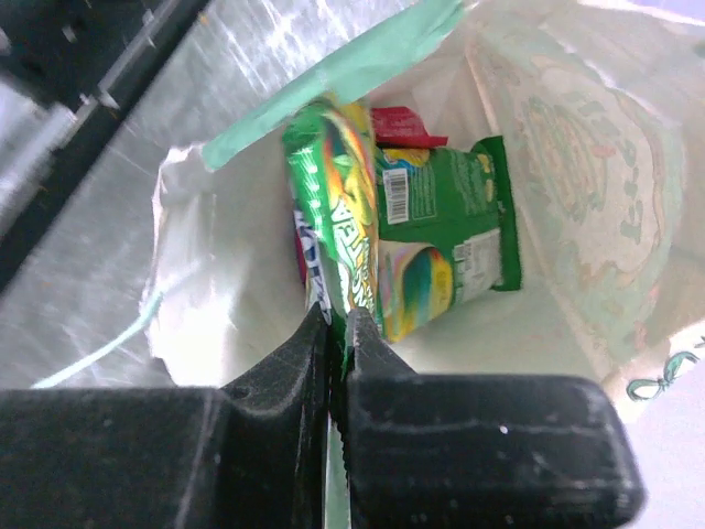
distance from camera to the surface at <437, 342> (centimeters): 35
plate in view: no
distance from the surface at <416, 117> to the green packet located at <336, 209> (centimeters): 26
